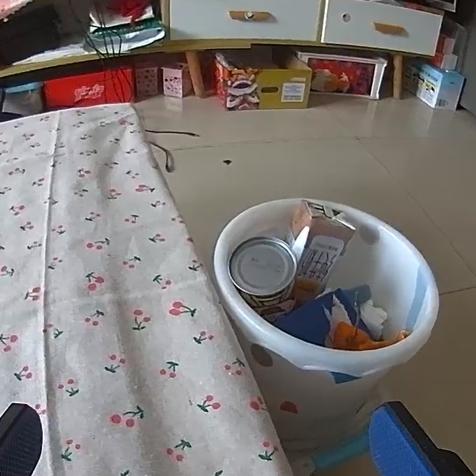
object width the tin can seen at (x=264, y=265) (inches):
2.0
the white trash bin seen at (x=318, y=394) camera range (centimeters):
32.3
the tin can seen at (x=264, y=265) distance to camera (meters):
0.319
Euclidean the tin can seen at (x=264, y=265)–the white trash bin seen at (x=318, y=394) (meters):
0.110
